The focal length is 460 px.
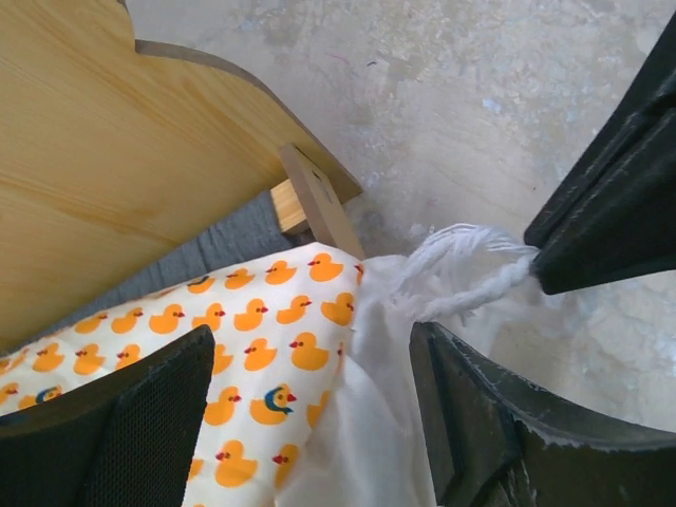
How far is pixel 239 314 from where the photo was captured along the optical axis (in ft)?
0.68

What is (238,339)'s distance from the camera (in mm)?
199

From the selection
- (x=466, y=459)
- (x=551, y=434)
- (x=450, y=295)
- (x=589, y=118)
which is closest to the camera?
(x=551, y=434)

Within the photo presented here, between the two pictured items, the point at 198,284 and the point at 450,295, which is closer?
the point at 450,295

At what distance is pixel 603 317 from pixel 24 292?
358mm

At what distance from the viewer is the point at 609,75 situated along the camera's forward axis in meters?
0.29

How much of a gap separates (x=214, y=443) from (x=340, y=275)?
85 millimetres

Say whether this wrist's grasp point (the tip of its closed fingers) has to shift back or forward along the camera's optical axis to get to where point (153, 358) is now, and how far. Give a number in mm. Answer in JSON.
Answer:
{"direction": "back", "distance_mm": 38}

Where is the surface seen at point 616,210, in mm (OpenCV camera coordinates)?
(57, -9, 92)

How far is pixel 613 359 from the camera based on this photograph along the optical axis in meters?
0.26

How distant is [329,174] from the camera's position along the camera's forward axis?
304 mm

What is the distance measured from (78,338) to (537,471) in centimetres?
22.0

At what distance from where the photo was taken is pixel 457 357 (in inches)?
4.37

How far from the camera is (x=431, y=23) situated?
360 mm

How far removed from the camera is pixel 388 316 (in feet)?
0.65

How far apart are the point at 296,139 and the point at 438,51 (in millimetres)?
165

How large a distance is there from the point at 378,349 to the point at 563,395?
0.14 m

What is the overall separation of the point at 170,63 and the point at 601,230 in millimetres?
171

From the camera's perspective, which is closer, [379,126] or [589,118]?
[589,118]

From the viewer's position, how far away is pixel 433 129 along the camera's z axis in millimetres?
336

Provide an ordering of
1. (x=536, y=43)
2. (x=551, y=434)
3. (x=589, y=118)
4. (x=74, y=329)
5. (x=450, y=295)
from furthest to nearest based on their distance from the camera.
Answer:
(x=536, y=43) → (x=589, y=118) → (x=74, y=329) → (x=450, y=295) → (x=551, y=434)

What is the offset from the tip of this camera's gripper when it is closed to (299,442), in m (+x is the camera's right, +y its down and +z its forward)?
(-0.008, 0.044, 0.020)

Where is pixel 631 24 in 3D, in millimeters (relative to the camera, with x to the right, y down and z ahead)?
(196, -153, 298)

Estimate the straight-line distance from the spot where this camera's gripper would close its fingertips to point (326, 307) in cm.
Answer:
4.4

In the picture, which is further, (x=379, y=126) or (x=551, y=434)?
(x=379, y=126)

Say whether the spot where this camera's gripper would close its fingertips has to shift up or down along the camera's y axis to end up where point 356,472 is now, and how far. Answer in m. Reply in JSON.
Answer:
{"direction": "down", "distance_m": 0.055}

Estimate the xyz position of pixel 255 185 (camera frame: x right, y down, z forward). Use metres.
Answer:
(-0.051, -0.042, 0.283)
